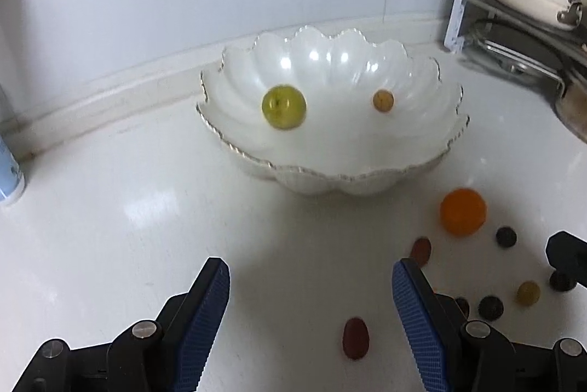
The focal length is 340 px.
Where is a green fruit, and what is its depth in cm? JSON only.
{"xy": [283, 107], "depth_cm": 34.9}
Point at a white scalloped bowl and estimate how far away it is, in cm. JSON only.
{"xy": [353, 184], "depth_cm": 26.3}
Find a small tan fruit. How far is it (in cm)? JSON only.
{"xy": [383, 100], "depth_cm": 39.5}
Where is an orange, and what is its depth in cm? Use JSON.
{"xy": [464, 212], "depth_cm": 28.0}
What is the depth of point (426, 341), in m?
0.077
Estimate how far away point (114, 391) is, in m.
0.051
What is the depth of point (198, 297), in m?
0.089
